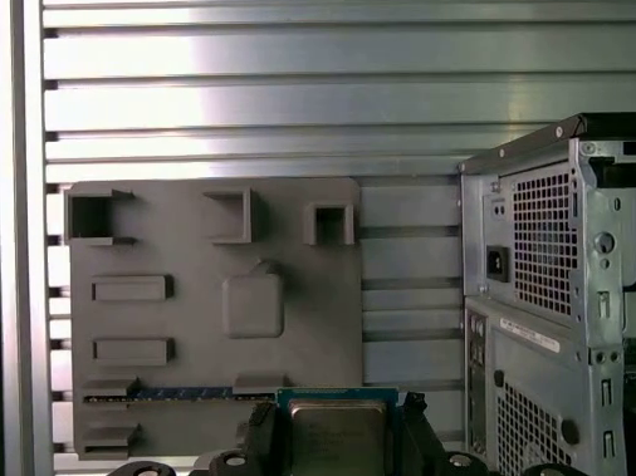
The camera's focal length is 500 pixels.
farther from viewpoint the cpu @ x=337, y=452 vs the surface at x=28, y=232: surface at x=28, y=232
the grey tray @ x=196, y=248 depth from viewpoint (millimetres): 373
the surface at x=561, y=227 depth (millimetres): 264
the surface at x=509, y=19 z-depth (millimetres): 384
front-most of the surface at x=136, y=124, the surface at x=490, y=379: surface at x=490, y=379
